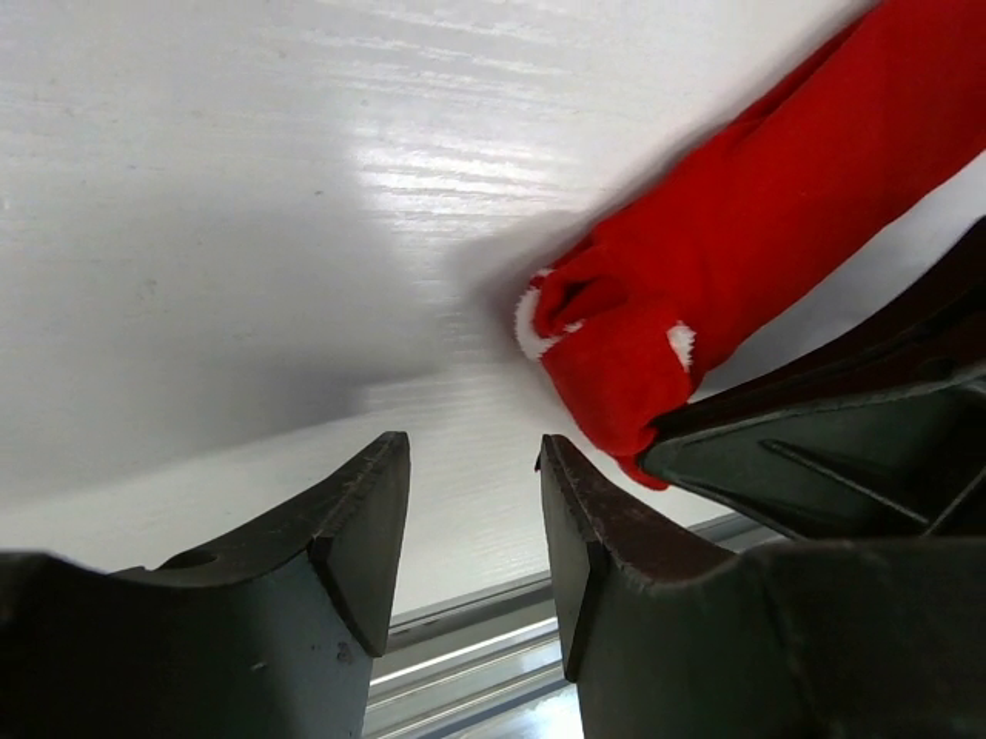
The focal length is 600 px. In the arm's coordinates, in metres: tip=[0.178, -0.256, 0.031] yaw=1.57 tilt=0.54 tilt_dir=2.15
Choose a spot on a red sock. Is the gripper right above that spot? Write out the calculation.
Red sock: at (878, 119)
Spot straight below the gripper: (436, 392)
Gap right in the picture ≈ 0.132 m
Gap up in the picture ≈ 0.061 m
Picture right, in the arm's axes = (cos(yaw), sin(yaw)) = (cos(1.57), sin(1.57)) = (0.001, 1.000)
Picture up, in the arm's axes = (-sin(yaw), cos(yaw)) = (-1.000, 0.001)
Move = gap right × picture right + gap up × picture up = 0.132 × (0.001, 1.000) + 0.061 × (-1.000, 0.001) = (-0.061, 0.132) m
New position = tip + move = (0.178, -0.256) + (-0.061, 0.132) = (0.117, -0.124) m
Length of the move = √((-0.061)² + 0.132²) = 0.145 m
Lined up (within 0.02 m)? 0.145 ≥ 0.02, so no
